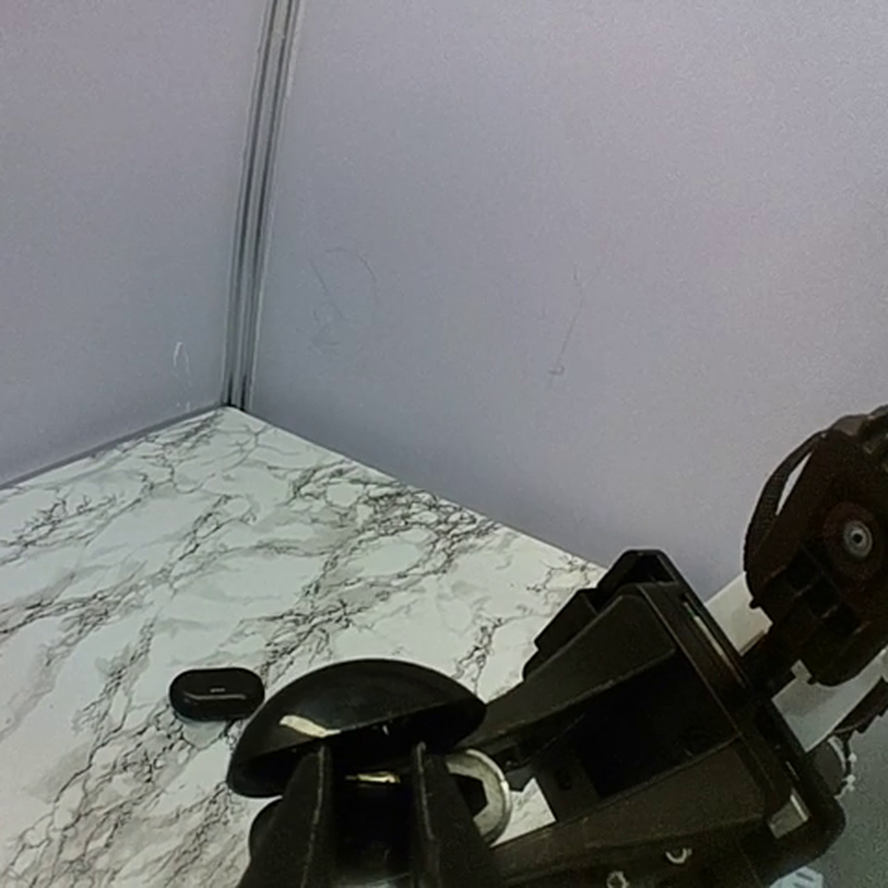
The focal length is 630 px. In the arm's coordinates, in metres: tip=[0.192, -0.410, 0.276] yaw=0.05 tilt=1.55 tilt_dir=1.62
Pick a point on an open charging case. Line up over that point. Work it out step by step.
Open charging case: at (356, 707)
Going straight down, the gripper lands at: (370, 790)
Gap right in the image ≈ -0.005 m
Gap up in the image ≈ 0.009 m
Image right, in the arm's axes = (cos(yaw), sin(yaw)) = (cos(0.05), sin(0.05)) = (0.999, 0.050)
Image up, in the arm's axes = (-sin(yaw), cos(yaw)) = (-0.050, 0.999)
Move = gap right * image right + gap up * image up = -0.005 * (0.999, 0.050) + 0.009 * (-0.050, 0.999) = (-0.005, 0.009) m
New position = tip + move = (0.192, -0.410) + (-0.005, 0.009) = (0.187, -0.401) m
Length of the move = sqrt((-0.005)^2 + 0.009^2) = 0.010 m
Lined up already (within 0.02 m)? 0.010 < 0.02, so yes
